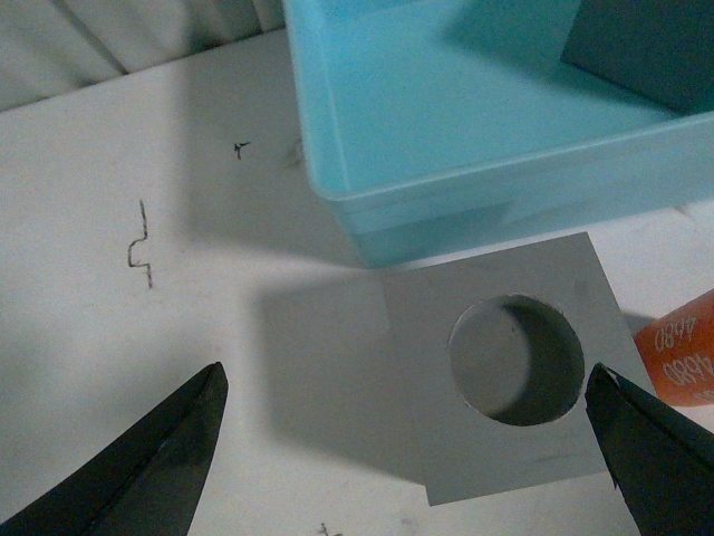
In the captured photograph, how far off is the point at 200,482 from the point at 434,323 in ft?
0.374

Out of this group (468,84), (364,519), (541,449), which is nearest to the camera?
(541,449)

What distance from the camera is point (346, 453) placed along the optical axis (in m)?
0.245

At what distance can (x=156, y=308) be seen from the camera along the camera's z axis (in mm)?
294

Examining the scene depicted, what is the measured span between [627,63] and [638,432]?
11.42 inches

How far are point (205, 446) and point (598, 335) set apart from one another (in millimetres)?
149

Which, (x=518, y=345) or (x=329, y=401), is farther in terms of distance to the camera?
(x=329, y=401)

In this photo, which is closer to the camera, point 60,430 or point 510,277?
point 510,277

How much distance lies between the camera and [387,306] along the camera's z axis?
0.187 metres

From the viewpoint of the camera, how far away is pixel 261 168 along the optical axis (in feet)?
1.057

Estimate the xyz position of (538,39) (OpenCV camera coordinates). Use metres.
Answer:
(0.136, -0.176, 0.331)

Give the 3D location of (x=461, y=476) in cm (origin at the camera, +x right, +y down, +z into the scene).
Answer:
(3.8, 7.2, 15.9)

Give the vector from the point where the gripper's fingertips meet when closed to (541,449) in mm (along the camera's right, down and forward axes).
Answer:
(58, 41, 57)

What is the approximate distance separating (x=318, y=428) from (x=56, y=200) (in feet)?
0.879

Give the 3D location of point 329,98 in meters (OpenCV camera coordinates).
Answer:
(-0.020, -0.131, 0.331)

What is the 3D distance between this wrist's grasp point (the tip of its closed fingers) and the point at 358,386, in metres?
0.162

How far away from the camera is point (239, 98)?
349mm

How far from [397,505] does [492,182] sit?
6.68 inches

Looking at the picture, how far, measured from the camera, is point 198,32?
1.174 feet

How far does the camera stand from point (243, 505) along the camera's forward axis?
242mm

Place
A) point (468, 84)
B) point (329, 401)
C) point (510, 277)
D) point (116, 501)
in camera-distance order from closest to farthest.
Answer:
point (116, 501)
point (510, 277)
point (329, 401)
point (468, 84)

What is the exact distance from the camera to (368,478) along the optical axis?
0.239 metres

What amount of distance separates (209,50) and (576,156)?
1.050 feet

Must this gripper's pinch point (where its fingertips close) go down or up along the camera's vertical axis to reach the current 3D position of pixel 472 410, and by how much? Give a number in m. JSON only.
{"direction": "down", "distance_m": 0.030}

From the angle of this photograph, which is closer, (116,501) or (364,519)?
(116,501)

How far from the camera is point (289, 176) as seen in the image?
31.6 cm

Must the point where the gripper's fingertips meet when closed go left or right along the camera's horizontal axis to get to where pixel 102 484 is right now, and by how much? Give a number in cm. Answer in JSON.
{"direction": "left", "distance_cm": 4.6}
